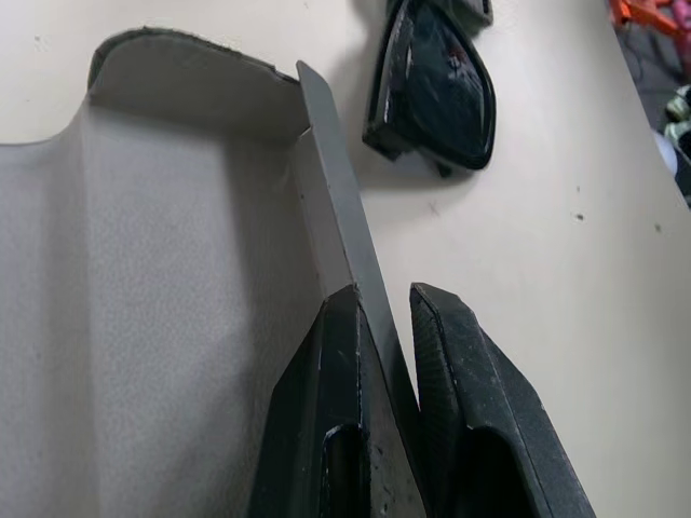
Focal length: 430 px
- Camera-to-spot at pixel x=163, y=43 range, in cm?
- about 10.3 cm
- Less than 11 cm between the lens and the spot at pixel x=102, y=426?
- yes
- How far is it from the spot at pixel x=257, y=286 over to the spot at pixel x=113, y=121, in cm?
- about 5.7 cm
